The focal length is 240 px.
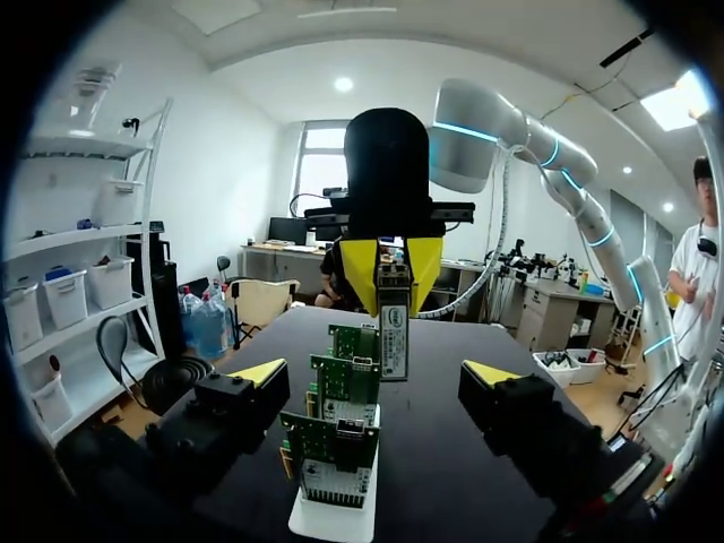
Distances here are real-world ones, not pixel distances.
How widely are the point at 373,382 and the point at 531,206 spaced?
3343mm

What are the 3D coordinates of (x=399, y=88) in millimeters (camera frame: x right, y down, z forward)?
(280, -1971, 1914)

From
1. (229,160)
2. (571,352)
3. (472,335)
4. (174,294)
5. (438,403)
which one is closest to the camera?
(438,403)

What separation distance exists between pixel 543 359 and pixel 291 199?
11.719 feet

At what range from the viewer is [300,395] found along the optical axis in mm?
332

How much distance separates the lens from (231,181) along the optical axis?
7.263 feet

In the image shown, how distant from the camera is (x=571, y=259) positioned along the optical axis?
2220mm

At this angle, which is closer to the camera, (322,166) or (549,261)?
(549,261)

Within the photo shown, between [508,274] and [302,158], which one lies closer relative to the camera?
[508,274]

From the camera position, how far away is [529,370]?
0.429 meters

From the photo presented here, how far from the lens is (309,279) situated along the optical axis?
3.118m

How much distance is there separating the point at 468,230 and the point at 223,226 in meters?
3.033

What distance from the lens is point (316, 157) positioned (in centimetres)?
309.1

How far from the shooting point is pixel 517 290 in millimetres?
2064

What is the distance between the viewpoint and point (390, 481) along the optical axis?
7.62 inches

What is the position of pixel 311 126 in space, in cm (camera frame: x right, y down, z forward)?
(-91.3, -223.6, 294.2)

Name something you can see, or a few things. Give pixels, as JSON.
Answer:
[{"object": "slim silver metal optical module", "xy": [394, 328]}]

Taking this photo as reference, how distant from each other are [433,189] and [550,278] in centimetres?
190.7
